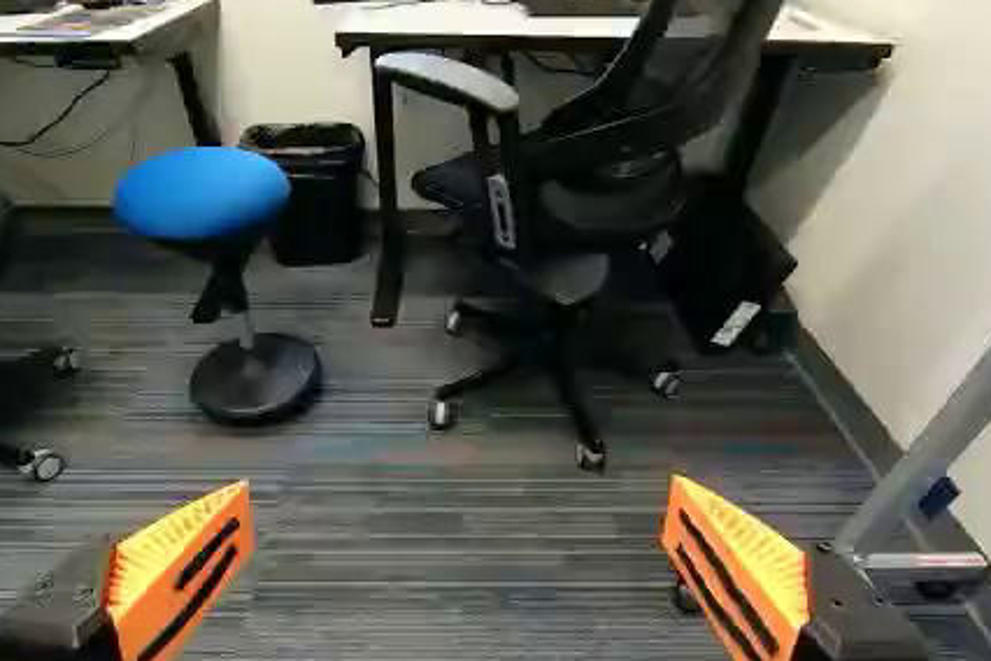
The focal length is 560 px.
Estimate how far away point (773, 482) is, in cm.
125.6
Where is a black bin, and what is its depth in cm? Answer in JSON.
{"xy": [319, 229], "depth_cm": 185.9}
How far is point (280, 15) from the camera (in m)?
1.66
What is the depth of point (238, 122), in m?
1.88
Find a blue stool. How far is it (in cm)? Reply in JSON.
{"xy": [201, 201], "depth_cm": 100.5}
